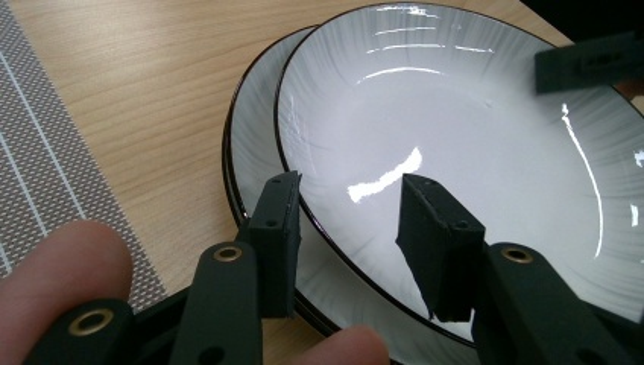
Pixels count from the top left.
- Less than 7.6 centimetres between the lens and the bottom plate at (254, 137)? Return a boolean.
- false
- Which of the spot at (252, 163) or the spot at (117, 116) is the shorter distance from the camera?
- the spot at (252, 163)
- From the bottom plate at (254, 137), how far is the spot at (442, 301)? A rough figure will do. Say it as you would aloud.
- eight centimetres
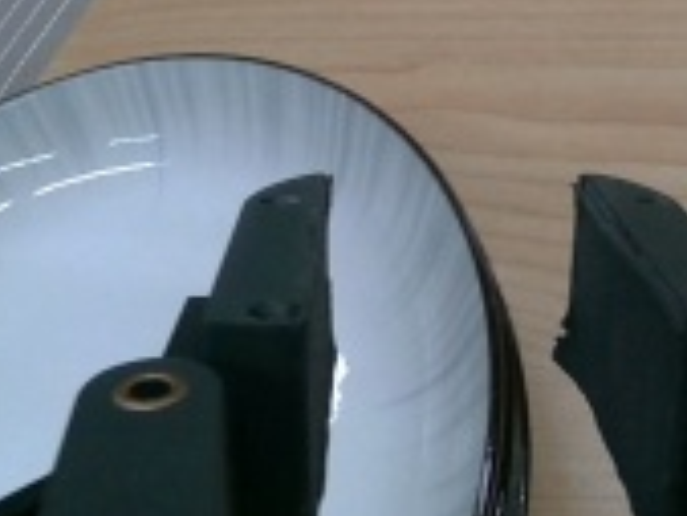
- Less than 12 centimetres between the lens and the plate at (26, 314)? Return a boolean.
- false
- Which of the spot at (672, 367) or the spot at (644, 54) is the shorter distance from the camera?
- the spot at (672, 367)
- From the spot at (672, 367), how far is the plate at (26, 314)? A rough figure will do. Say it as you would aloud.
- seventeen centimetres
